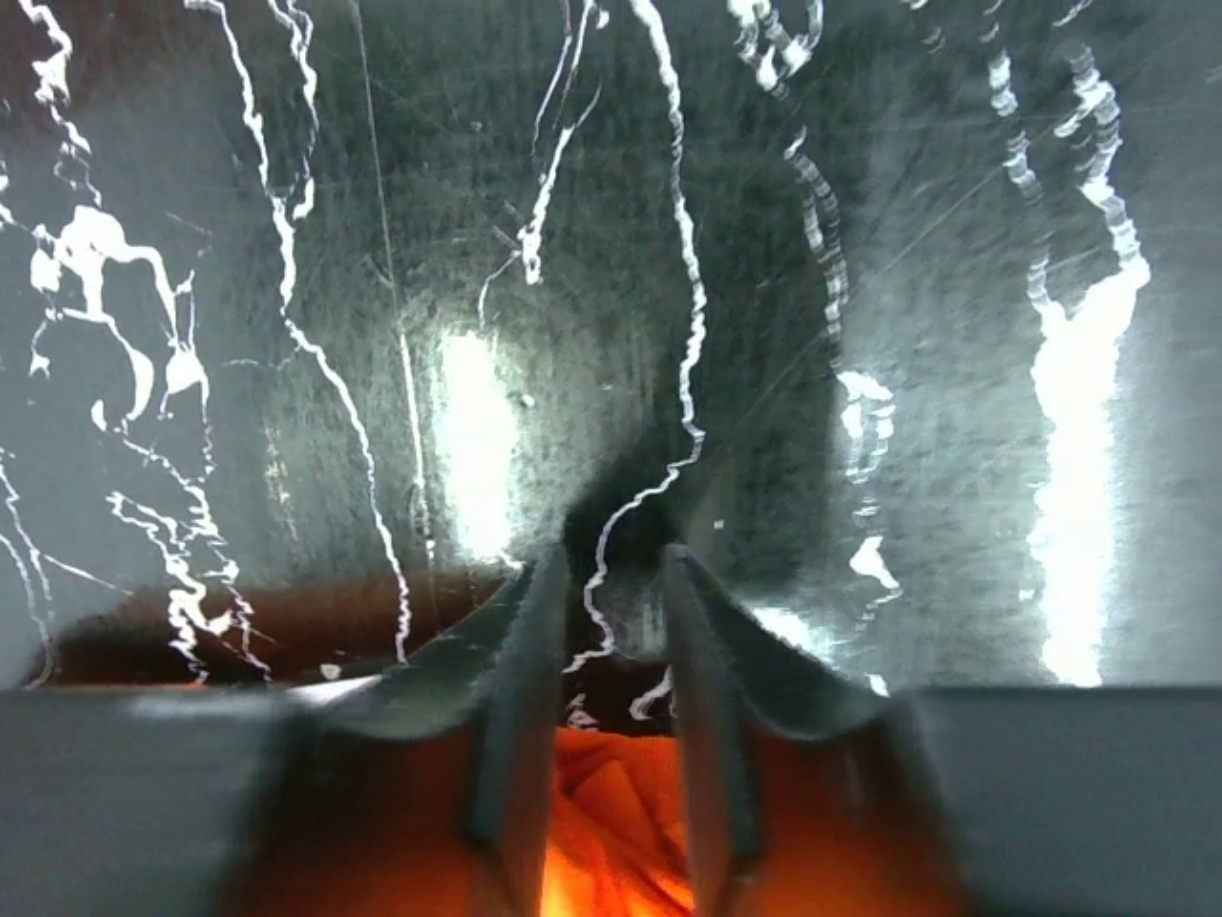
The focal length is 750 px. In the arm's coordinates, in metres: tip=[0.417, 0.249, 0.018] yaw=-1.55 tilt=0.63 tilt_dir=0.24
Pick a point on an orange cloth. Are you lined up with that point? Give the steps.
Orange cloth: pixel (617, 839)
Where the gripper would land, going straight down: (614, 552)
Gap right in the image: about 0.005 m
Gap up in the image: about -0.045 m
Image right, in the arm's axes = (cos(yaw), sin(yaw)) = (cos(-1.55), sin(-1.55)) = (0.021, -1.000)
Image up, in the arm's axes = (-sin(yaw), cos(yaw)) = (1.000, 0.021)
Move = gap right * image right + gap up * image up = 0.005 * (0.021, -1.000) + (-0.045) * (1.000, 0.021) = (-0.045, -0.006) m
Target = tip + move = (0.417, 0.249) + (-0.045, -0.006) = (0.372, 0.243) m
Length of the move = sqrt((-0.045)^2 + (-0.006)^2) = 0.045 m
Lined up (within 0.02 m)? 0.045 >= 0.02, so no
